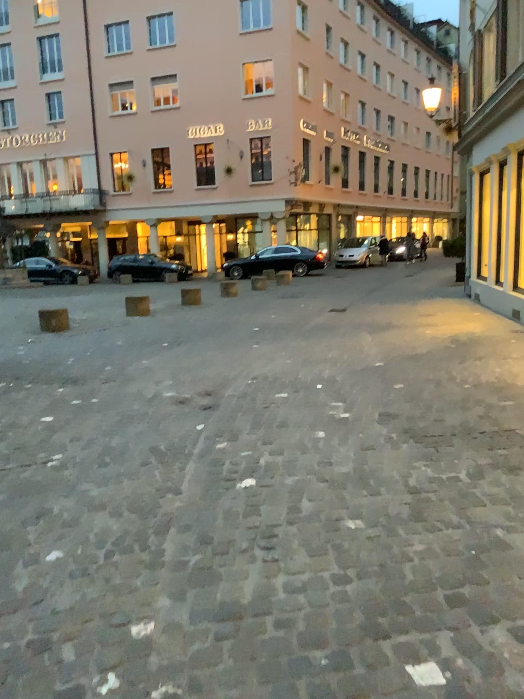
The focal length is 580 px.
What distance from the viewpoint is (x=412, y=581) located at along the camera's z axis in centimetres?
223

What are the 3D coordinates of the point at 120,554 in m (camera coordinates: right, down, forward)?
(-0.62, 0.94, 2.55)

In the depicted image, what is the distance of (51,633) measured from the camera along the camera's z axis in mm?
2037

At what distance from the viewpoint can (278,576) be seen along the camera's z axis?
2.31 meters

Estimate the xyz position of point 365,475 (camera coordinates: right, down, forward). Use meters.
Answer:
(0.59, 0.75, 3.27)

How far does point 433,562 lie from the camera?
7.72ft

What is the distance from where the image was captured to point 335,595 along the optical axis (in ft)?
7.11

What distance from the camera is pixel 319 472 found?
11.0ft

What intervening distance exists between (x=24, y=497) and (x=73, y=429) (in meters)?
1.21

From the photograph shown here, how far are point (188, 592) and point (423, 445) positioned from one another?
2.00 m

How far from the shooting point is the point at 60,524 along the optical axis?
9.43 feet

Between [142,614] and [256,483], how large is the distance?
1217mm

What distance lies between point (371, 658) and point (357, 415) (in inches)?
105

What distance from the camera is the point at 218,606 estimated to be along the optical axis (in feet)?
7.02

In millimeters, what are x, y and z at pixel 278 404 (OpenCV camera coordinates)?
(147, 521, 4836)

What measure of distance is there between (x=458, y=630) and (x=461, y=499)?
105 centimetres

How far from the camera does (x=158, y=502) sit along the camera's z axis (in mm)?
3072
